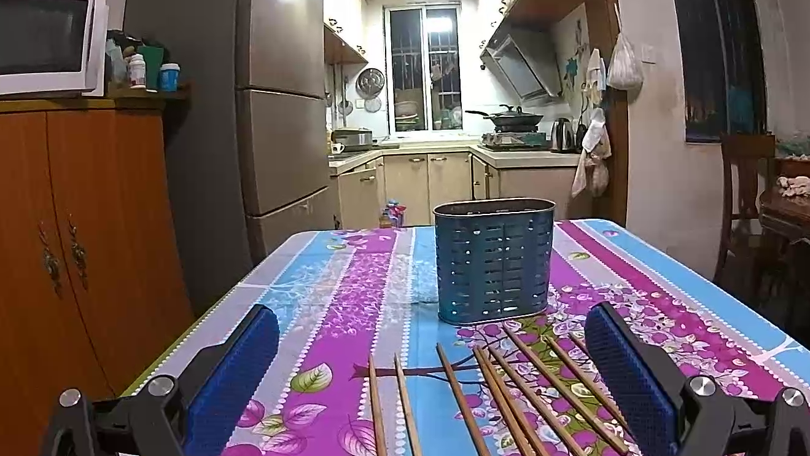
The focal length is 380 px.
the blue perforated metal utensil holder depth (from camera): 432 millimeters.
the blue perforated metal utensil holder measured width: 140 millimeters.
